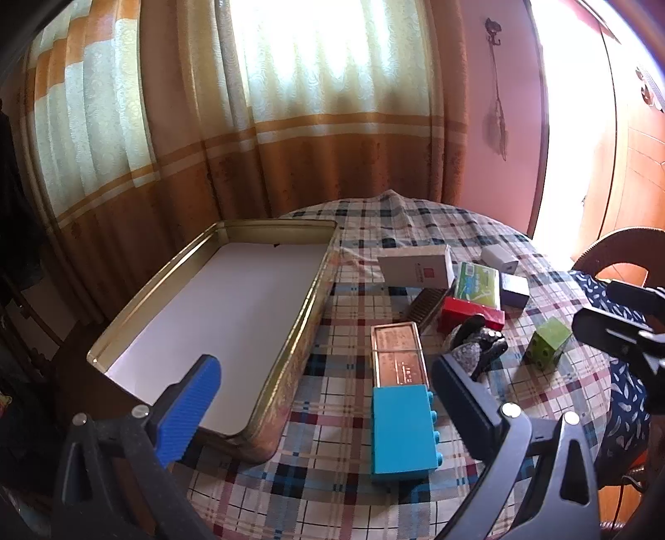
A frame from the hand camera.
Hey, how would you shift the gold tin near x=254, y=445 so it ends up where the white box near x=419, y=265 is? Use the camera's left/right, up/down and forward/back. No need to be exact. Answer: 14 centimeters right, 11 centimeters up and 13 centimeters forward.
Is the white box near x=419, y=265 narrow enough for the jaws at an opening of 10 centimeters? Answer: Yes.
